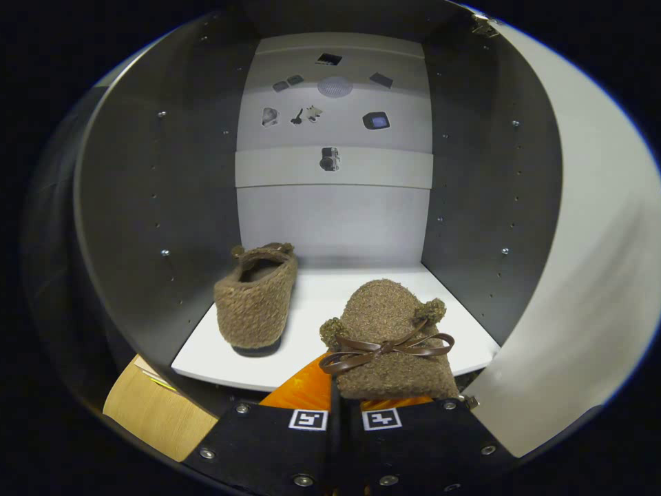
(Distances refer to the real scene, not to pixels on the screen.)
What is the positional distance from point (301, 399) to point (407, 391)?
0.047 metres

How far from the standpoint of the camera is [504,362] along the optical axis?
0.135 m

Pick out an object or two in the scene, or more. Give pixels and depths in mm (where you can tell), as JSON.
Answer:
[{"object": "pale back panel", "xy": [333, 214], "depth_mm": 370}, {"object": "ribbon bow", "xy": [387, 348], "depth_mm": 106}, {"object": "cabinet door", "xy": [591, 275]}, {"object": "matching slipper", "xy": [256, 304], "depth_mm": 171}, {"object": "white shelf", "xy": [213, 362], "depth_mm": 173}]

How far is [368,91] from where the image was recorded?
301 mm

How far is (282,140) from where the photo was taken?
12.86 inches

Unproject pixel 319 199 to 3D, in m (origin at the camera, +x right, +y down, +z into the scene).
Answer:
(-0.019, -0.091, 0.360)

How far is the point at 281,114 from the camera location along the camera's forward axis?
1.021ft

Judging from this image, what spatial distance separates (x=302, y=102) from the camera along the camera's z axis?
306 mm

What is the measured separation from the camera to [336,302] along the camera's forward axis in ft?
0.946

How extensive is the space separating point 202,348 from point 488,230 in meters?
0.346

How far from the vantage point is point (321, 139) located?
328mm

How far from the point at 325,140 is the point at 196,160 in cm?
20.4

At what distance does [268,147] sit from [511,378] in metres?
0.467

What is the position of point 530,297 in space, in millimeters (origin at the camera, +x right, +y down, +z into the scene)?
(179, 49, 138)

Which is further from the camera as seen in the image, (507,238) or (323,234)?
(323,234)

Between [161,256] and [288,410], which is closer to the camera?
[288,410]

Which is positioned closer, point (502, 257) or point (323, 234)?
point (502, 257)

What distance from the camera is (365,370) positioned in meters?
0.094
